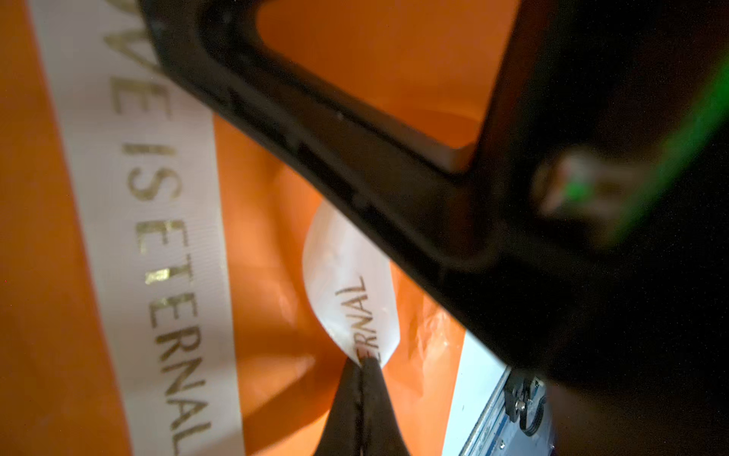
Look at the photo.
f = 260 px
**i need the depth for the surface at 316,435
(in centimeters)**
About 11.2 centimeters

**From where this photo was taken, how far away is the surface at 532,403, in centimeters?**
About 33.0 centimeters

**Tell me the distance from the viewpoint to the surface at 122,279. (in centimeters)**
About 6.2 centimeters

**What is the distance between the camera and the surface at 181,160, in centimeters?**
About 6.3 centimeters

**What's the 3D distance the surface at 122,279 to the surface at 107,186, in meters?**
About 0.022 meters

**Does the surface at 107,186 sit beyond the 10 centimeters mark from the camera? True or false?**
False

